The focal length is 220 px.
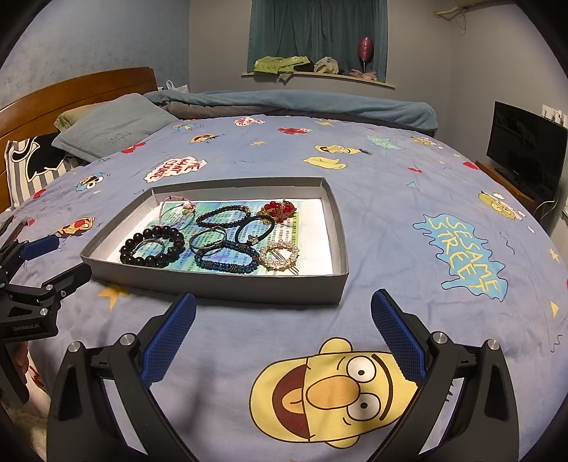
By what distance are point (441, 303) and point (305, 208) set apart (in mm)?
212

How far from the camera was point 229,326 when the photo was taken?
0.161m

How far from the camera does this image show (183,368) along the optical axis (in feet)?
0.444

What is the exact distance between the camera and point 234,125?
2.828ft

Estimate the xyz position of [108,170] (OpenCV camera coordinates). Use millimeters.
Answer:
(-549, -199, 512)

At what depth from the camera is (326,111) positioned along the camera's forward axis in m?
1.035

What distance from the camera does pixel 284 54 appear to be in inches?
81.37

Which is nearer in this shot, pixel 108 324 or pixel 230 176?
pixel 108 324

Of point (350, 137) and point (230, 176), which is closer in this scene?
point (230, 176)

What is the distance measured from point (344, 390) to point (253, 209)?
249 mm

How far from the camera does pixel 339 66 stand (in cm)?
208.6

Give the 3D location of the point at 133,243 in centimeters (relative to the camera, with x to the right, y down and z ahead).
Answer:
(-19.3, 1.3, 23.9)

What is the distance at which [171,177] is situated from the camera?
437 millimetres

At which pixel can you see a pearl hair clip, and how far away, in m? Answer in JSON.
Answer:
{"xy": [280, 257], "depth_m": 0.221}

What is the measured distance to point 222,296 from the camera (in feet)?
0.573

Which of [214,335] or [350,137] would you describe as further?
[350,137]

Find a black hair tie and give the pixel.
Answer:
(255, 228)

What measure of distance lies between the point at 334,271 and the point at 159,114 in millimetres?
1347

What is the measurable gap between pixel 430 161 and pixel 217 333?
698 mm
